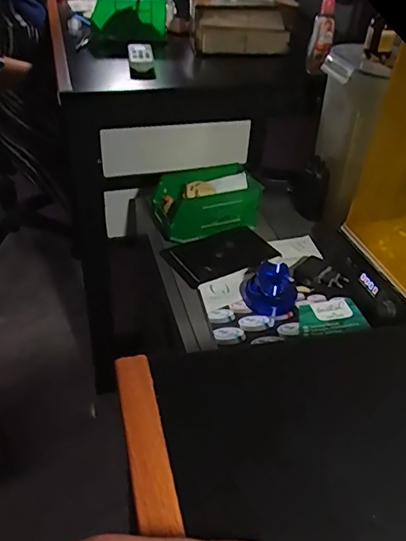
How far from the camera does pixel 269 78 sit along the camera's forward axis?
3.407 ft

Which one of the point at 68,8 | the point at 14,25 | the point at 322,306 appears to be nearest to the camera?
the point at 322,306

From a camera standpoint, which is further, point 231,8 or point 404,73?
point 231,8

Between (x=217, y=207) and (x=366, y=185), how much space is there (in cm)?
23.2

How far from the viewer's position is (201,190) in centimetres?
81.7

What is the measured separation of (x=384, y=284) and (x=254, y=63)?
1.922 feet

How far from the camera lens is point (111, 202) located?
977 mm

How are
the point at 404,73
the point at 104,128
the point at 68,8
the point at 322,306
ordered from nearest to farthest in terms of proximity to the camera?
the point at 404,73, the point at 322,306, the point at 104,128, the point at 68,8

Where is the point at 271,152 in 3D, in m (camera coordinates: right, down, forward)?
(0.134, -0.233, 0.997)

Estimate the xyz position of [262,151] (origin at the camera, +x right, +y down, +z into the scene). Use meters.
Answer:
(0.118, -0.235, 0.999)

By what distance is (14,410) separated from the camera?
131.2 cm

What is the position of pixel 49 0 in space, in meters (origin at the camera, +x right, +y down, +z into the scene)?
(-0.372, -0.656, 1.202)

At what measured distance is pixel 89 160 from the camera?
91.4cm

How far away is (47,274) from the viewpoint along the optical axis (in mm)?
1619

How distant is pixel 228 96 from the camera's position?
929 mm

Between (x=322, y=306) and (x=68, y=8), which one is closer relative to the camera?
(x=322, y=306)

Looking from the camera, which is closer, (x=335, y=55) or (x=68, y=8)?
(x=335, y=55)

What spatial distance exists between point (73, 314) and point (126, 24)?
89.6cm

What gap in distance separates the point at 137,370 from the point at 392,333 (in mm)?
232

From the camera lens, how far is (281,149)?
99.6 cm

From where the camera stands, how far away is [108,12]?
38.34 inches

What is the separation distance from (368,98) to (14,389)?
1.123 metres

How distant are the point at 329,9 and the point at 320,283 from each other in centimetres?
47.6
